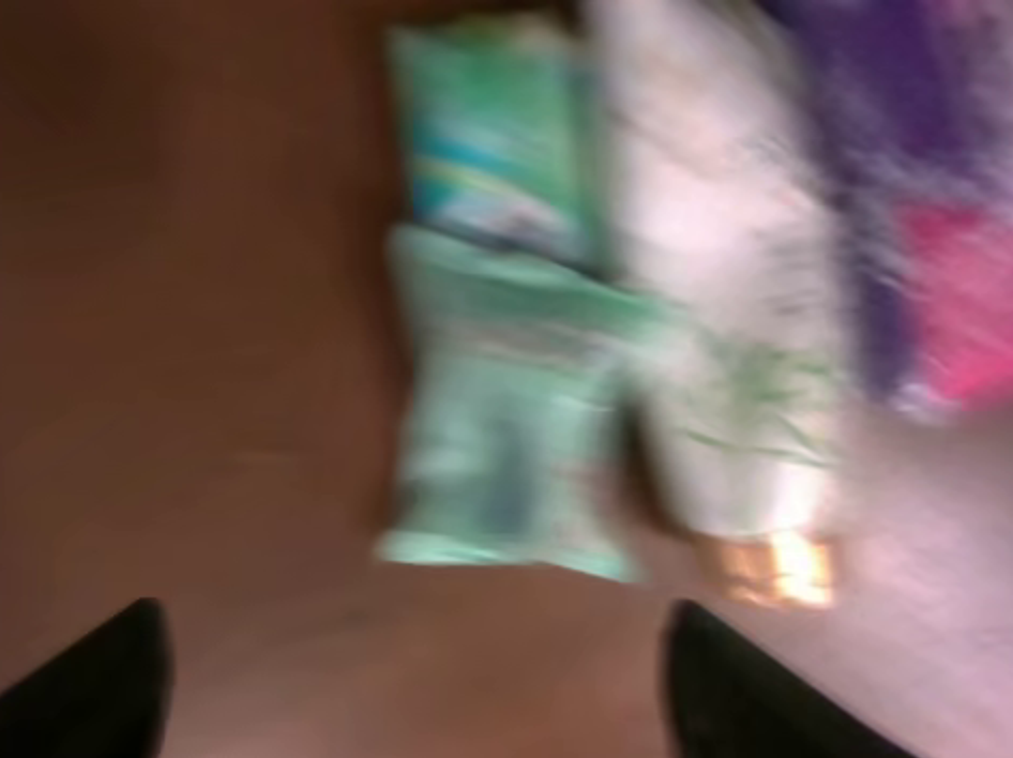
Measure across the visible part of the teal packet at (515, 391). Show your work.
Physical size ≈ 11.2 cm
Edge pixels: (504, 563), (525, 255)
Size in pixels = √((525 - 504)² + (563 - 255)²) = 309 px
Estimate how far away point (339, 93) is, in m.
0.251
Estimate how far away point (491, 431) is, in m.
0.241
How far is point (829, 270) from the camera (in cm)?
21.4
